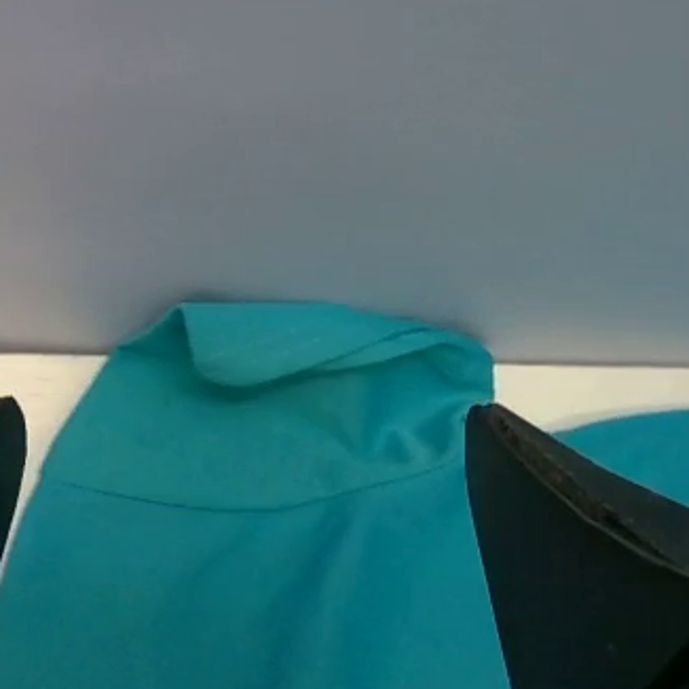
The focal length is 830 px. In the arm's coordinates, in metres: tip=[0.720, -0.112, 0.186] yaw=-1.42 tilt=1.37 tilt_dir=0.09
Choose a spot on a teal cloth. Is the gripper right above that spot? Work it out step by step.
Teal cloth: at (244, 624)
Going straight down, the gripper lands at: (137, 572)
Error right in the image: about 0.037 m
Error up in the image: about -0.016 m
Image right, in the arm's axes = (cos(yaw), sin(yaw)) = (cos(-1.42), sin(-1.42)) = (0.150, -0.989)
Image up, in the arm's axes = (-sin(yaw), cos(yaw)) = (0.989, 0.150)
Move = error right * image right + error up * image up = 0.037 * (0.150, -0.989) + (-0.016) * (0.989, 0.150) = (-0.010, -0.039) m
New position = tip + move = (0.720, -0.112) + (-0.010, -0.039) = (0.710, -0.151) m
Distance to move = sqrt((-0.010)^2 + (-0.039)^2) = 0.040 m
Lined up (within 0.02 m)? 0.040 >= 0.02, so no
